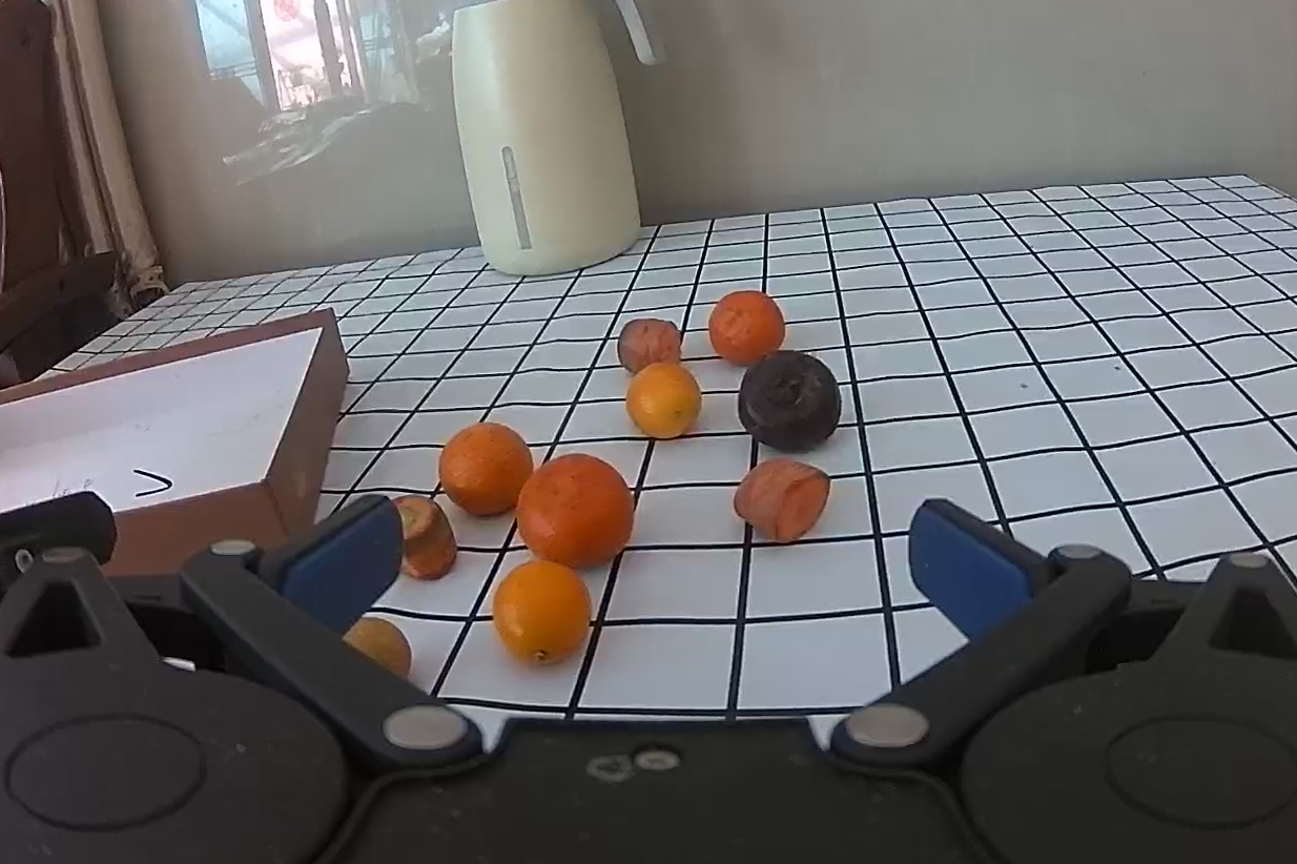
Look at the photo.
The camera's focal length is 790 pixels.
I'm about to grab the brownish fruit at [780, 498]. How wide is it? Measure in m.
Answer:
0.030 m.
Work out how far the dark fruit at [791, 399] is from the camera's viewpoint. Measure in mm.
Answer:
321 mm.
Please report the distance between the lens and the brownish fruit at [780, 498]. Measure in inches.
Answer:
10.4 in.
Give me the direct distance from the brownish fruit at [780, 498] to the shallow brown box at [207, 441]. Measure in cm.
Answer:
34.2 cm.
